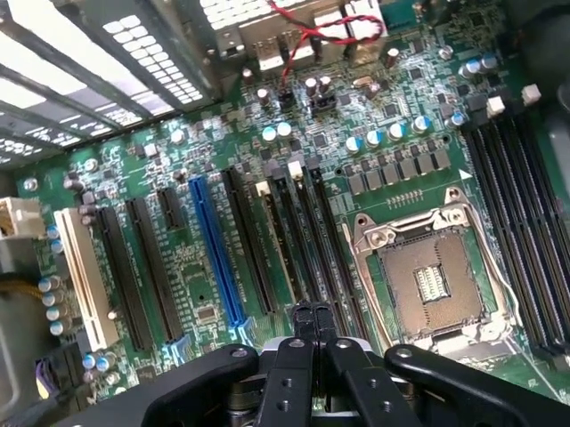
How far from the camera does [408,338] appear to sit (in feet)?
0.67

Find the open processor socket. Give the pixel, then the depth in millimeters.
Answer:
(436, 281), 206 millimeters

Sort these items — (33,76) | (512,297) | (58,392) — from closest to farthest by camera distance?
(33,76)
(58,392)
(512,297)

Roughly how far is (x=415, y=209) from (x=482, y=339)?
0.08 meters

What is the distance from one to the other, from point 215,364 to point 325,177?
0.458 feet

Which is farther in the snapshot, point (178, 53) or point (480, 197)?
point (480, 197)

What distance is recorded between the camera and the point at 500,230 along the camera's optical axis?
7.87 inches

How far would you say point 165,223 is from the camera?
0.21 m

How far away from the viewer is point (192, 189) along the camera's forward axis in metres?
0.21

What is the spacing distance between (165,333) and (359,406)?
0.526ft

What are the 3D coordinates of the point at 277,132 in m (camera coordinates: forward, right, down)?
(0.210, -0.004, -0.051)

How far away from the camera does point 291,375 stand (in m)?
0.09

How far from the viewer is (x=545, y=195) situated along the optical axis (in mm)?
199

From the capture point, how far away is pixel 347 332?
8.04 inches

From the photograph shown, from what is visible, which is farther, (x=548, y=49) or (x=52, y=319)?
(x=52, y=319)

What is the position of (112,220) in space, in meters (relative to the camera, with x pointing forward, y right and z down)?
(0.213, -0.105, 0.002)

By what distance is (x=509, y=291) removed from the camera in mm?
198

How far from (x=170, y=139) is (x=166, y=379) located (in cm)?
16.4
